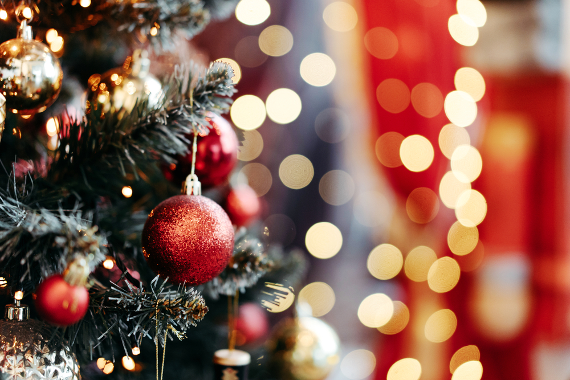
What would you say the width of the textured ornament ball located at (188, 240) is? Give it in centimetres. Answer in JSON.
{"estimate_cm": 6.0}
Quick one: the textured ornament ball located at (188, 240) or the reflective gold bauble located at (124, 87), which is farther out from the camera? Answer in JSON.
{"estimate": "reflective gold bauble"}
How far is the textured ornament ball located at (188, 240) from the reflective gold bauble located at (124, 87)? Give it in centimetres. Answer in JSON.
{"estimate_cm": 14.2}
